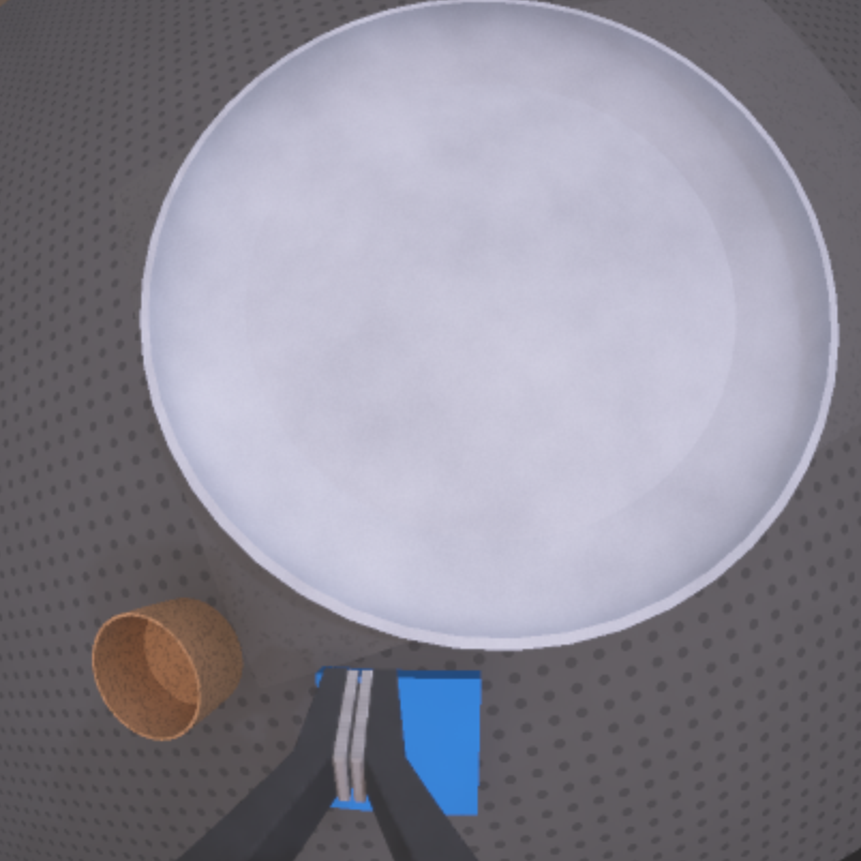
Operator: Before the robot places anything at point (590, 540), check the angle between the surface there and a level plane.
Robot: 27°
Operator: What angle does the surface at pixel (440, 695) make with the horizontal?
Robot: 0°
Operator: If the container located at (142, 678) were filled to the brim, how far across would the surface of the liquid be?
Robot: 4 centimeters
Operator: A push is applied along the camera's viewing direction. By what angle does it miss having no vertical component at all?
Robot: 82°
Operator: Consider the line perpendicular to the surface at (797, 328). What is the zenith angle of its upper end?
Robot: 50°
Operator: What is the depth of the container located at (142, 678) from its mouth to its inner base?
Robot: 3 centimeters
